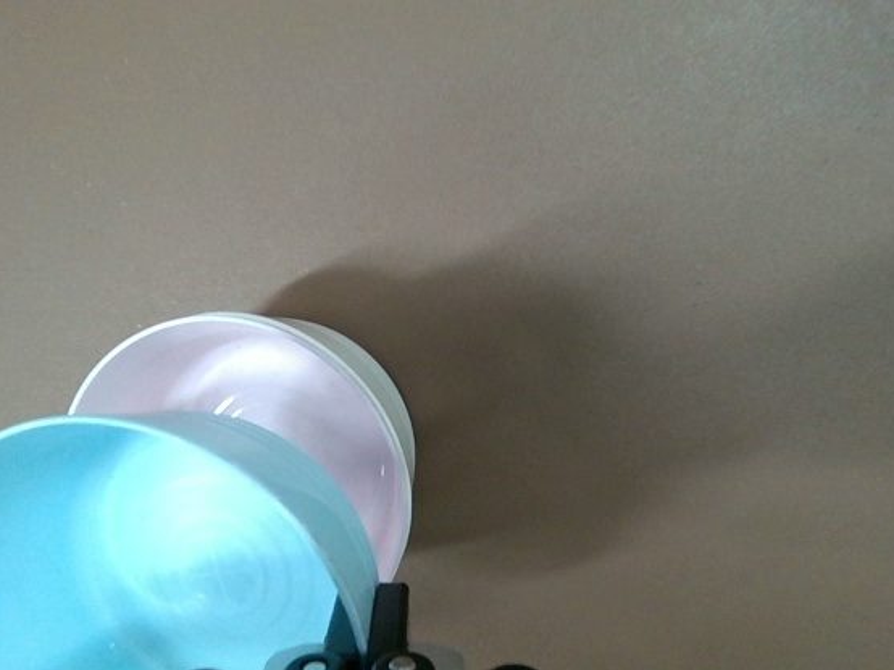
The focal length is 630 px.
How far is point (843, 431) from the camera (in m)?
0.200
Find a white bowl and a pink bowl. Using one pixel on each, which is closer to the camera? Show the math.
White bowl: at (392, 412), depth ≈ 22.8 cm
Pink bowl: at (242, 396), depth ≈ 25.2 cm
Depths: 22.8 < 25.2
Closer to the camera: white bowl
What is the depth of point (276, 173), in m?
0.229
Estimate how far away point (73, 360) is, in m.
0.279
